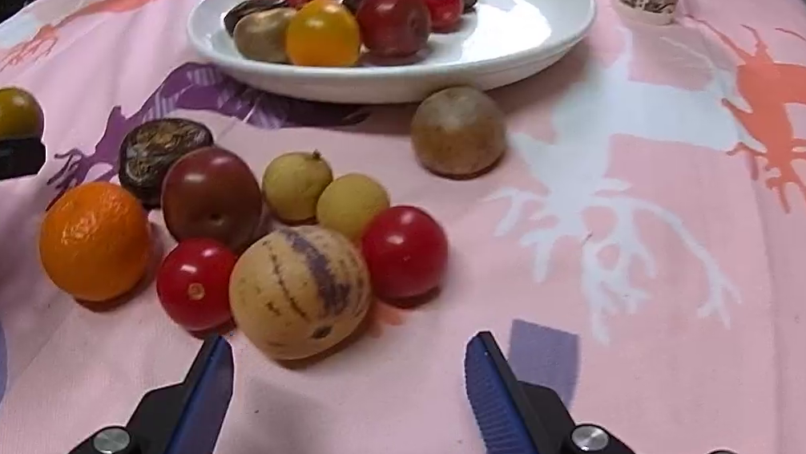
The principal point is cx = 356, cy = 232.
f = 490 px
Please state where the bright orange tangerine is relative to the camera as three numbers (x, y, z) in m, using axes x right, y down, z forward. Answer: [-0.090, 0.008, 0.155]
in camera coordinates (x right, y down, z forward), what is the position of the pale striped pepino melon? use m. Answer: [-0.013, 0.019, 0.127]
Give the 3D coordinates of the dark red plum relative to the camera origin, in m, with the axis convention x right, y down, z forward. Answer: [-0.049, -0.007, 0.170]
